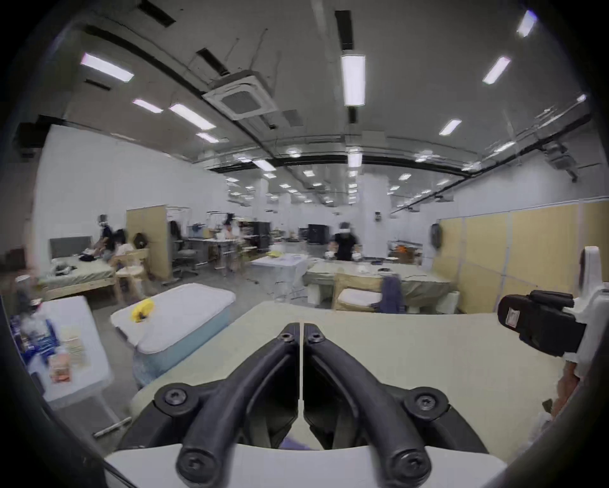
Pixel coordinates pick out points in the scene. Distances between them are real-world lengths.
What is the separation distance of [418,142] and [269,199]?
7718mm

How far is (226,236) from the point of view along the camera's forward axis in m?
3.79

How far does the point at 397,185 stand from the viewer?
26.196ft

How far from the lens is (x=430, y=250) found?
315.1 cm

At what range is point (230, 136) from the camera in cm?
657.2

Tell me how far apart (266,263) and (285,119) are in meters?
6.51

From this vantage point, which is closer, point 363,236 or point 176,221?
point 176,221

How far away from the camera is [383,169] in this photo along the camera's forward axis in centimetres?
629.2

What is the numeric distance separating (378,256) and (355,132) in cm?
526.3

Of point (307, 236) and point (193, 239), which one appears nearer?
point (193, 239)

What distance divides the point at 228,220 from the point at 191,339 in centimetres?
388.4

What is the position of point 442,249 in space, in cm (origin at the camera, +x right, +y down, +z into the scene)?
(249.8, 8.5, 267.0)

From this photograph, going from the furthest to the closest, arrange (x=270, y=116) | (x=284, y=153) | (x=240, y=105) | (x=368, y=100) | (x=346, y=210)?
(x=346, y=210), (x=284, y=153), (x=270, y=116), (x=368, y=100), (x=240, y=105)

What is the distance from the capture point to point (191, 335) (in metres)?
0.58

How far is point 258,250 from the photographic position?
6850 millimetres

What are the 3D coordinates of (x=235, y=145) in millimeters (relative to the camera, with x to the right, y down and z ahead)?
(-3297, -4775, 7439)

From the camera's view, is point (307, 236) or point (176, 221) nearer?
point (176, 221)

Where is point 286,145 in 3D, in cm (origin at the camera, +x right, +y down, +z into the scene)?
(-76.5, -425.6, 694.0)

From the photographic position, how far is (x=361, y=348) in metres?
0.75

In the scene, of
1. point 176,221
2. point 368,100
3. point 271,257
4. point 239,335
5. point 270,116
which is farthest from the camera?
point 270,116

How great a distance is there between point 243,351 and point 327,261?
8.001 ft

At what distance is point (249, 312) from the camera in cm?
108.0

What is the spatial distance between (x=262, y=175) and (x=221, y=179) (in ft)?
8.32
